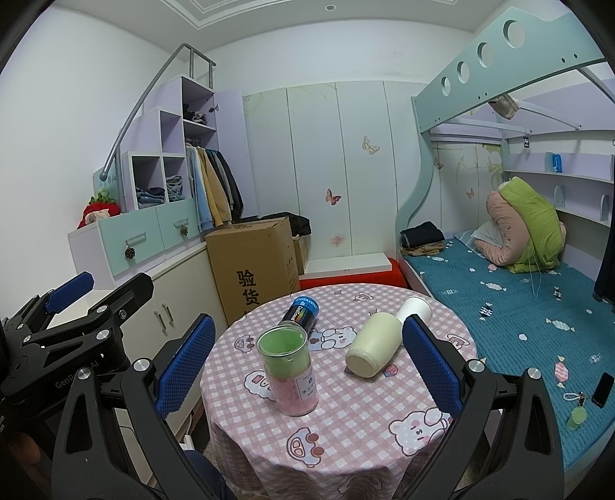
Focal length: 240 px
Point to the round pink-checked table. -> column 346, row 419
Give a pixel on a cream cup, and its distance along the optical axis in m. -> column 375, row 342, 0.35 m
Find the real distance, not the image one, between the spot at column 331, row 332 and the blue can at column 301, row 314. -> 0.08 m
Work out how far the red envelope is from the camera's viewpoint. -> I can't see the red envelope here.
